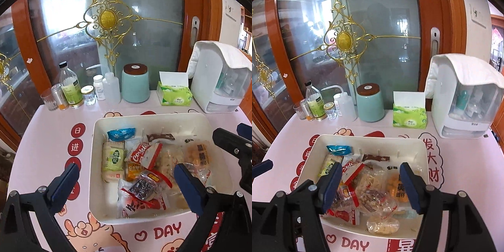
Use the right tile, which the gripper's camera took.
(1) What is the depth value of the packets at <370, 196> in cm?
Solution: 21.3
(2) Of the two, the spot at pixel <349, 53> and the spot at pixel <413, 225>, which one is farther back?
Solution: spot at pixel <349, 53>
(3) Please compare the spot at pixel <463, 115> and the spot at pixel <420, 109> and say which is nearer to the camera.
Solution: spot at pixel <463, 115>
